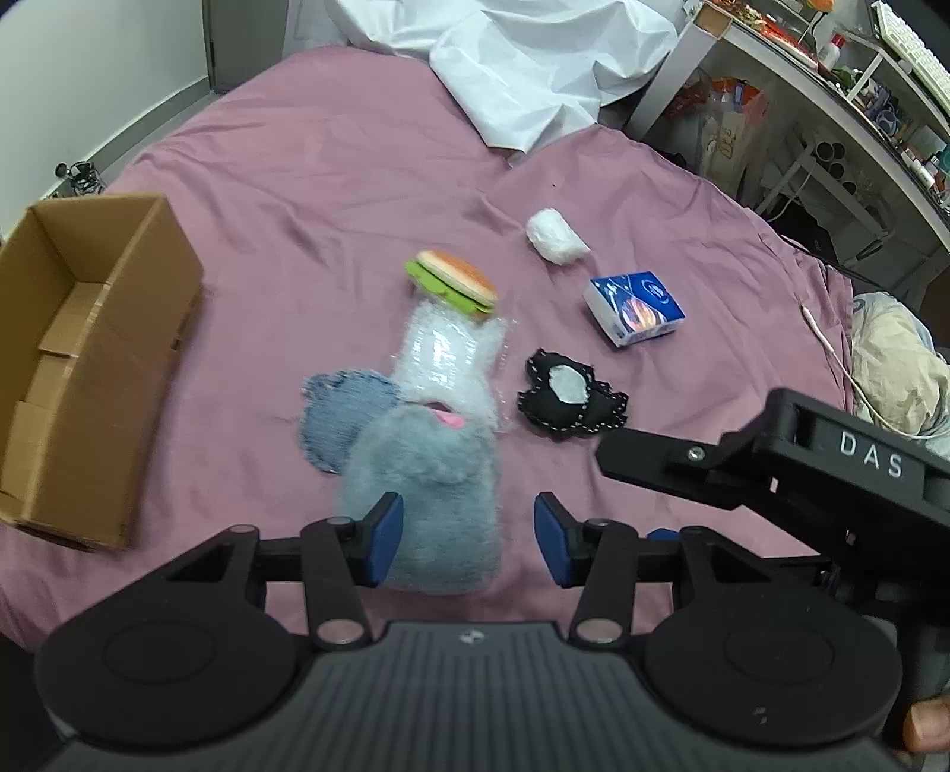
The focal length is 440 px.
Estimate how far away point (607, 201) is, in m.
0.391
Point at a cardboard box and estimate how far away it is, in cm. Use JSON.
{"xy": [100, 277], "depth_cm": 24.9}
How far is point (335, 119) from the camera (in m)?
0.386
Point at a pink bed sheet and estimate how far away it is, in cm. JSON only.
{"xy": [312, 180], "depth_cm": 33.8}
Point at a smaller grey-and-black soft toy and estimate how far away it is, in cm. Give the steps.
Position in the image: (565, 400)
Edge pixels: (532, 385), (624, 422)
Size in the image = sqrt((624 - 532)**2 + (422 - 385)**2) = 99 px
Actual size ~ 6.2 cm
Depth = focal length * actual size / size in the image = 440 * 6.2 / 99 = 27.6 cm
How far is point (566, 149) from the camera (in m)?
0.413
